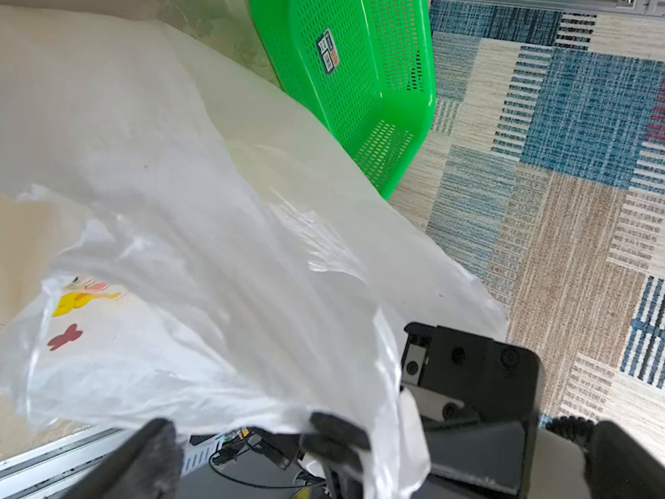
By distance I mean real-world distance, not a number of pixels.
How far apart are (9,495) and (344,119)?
0.558 meters

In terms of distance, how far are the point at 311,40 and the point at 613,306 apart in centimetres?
63.6

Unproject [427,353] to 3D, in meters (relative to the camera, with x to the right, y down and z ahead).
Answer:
(0.042, 0.042, 0.184)

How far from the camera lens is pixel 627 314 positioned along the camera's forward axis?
664 millimetres

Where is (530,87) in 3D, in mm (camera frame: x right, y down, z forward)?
(385, -295, 748)

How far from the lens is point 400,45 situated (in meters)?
0.639

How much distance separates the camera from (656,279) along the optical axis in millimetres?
637

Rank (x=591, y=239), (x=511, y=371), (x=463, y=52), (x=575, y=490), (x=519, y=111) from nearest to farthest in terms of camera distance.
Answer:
(x=575, y=490) < (x=511, y=371) < (x=591, y=239) < (x=519, y=111) < (x=463, y=52)

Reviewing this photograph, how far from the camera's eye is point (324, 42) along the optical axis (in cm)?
57.2

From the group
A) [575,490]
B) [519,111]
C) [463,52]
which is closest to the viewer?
[575,490]

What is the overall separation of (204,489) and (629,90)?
922 mm

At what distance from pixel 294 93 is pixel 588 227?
55.5 centimetres

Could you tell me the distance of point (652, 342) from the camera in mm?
644

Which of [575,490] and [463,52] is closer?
[575,490]

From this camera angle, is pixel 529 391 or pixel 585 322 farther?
pixel 585 322

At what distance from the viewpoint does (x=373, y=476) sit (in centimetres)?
10.8

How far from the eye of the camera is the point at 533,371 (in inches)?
6.10

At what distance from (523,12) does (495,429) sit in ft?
2.803

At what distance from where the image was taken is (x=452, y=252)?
2.782 feet

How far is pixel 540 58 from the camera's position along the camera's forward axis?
73.4cm

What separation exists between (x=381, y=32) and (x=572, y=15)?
38.7 centimetres

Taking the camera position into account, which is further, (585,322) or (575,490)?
(585,322)

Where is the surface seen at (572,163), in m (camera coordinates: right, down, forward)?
(0.442, -0.148, 0.708)
